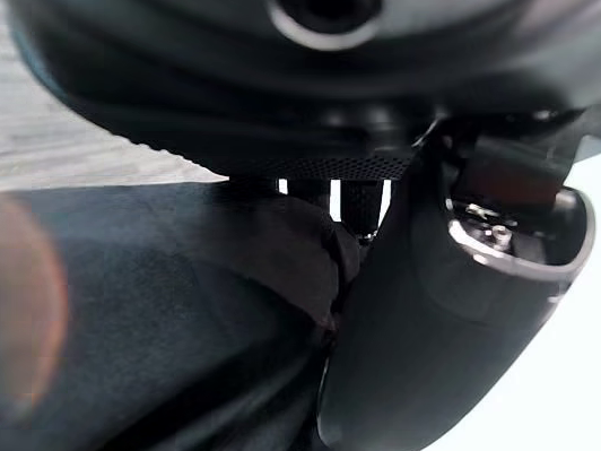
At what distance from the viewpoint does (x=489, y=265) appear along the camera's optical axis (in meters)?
0.06

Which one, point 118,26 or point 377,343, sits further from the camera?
point 377,343

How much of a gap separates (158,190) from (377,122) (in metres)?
0.07

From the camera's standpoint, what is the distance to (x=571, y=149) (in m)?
0.06

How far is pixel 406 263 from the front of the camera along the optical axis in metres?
0.07

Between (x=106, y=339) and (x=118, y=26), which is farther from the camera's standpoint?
(x=106, y=339)

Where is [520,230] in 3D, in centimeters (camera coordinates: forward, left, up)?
(6.2, -4.2, -0.1)

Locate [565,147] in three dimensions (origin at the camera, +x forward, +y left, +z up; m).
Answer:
(0.057, -0.047, 0.014)

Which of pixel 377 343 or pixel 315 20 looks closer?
pixel 315 20

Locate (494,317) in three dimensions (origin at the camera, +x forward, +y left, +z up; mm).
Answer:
(61, -37, -17)

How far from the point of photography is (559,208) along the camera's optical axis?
63mm

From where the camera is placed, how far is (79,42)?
52mm

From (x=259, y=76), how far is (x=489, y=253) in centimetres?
4.8

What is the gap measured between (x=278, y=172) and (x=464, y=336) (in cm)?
5.8

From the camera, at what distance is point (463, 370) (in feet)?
0.23

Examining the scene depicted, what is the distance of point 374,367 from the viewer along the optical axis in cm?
7.9

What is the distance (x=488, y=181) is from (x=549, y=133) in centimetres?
1.3

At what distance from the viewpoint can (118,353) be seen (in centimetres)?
8.1

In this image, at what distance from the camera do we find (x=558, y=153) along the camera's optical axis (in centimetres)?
5.7

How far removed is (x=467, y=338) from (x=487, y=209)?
26 mm

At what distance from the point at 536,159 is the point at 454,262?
0.077 ft
